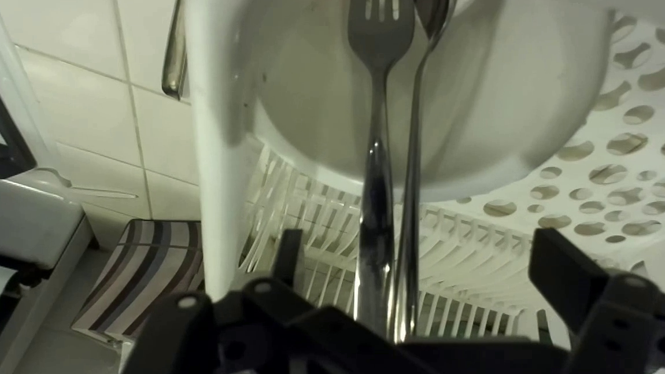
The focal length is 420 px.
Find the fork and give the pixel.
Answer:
(377, 164)

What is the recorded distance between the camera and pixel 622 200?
0.964 ft

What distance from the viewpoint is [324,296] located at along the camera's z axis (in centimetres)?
53.5

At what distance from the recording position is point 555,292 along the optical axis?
0.458ft

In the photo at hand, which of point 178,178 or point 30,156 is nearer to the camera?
point 178,178

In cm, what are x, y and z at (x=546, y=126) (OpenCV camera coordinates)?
(6.9, -1.9, 13.6)

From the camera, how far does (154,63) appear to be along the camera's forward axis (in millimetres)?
299

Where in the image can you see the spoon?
(413,170)

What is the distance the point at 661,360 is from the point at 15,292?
1.771 ft

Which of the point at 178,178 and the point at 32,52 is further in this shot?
the point at 178,178

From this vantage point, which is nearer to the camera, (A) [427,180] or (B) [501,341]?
(B) [501,341]

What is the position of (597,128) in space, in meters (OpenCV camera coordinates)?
(0.159, -0.035, 0.252)

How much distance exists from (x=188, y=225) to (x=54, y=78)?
19.7cm

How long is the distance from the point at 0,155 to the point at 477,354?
0.540m

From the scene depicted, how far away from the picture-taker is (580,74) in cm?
12.2

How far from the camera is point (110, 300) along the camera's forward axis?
0.434 m

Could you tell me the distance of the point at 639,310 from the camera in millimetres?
96

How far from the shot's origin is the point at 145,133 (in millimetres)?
367

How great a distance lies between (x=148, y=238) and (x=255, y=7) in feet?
1.362
